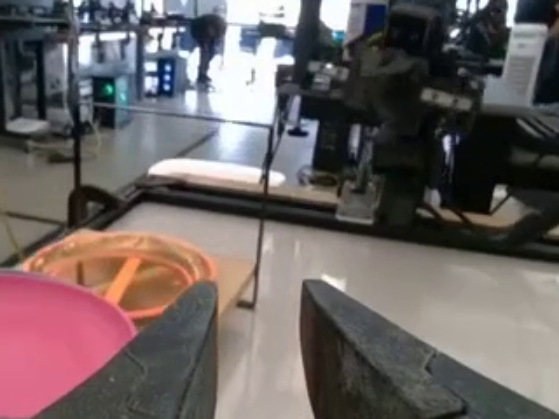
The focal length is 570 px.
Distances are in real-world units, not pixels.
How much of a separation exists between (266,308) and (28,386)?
29.0 cm

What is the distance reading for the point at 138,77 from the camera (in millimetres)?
5150

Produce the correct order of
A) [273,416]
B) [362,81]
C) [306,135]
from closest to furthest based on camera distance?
[273,416] → [362,81] → [306,135]

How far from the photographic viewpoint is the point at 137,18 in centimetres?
497.6

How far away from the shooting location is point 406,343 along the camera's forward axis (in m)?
0.079

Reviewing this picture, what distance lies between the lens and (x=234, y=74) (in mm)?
5163

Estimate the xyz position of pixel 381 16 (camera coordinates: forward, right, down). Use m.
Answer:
(1.259, 0.216, -0.418)

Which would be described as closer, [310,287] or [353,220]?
[310,287]

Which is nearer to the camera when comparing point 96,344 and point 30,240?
point 96,344

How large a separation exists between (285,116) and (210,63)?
4198 mm

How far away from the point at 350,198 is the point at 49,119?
13.813 ft

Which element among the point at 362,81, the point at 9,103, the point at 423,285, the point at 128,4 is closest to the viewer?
the point at 362,81

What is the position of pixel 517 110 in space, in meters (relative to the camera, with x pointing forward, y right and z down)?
(1.042, 0.411, -0.172)

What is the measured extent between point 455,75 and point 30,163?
3.718m

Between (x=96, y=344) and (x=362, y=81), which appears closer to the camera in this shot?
(x=96, y=344)

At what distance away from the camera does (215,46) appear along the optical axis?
504.6cm

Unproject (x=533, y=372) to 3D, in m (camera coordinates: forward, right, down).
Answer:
(0.512, 0.216, 0.140)

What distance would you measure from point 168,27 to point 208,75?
1.847 ft

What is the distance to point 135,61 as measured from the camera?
5119 millimetres

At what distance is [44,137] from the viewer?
422.2 centimetres

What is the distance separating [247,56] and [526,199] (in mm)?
4350

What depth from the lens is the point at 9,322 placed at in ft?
1.169

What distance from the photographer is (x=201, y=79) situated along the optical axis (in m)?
5.151
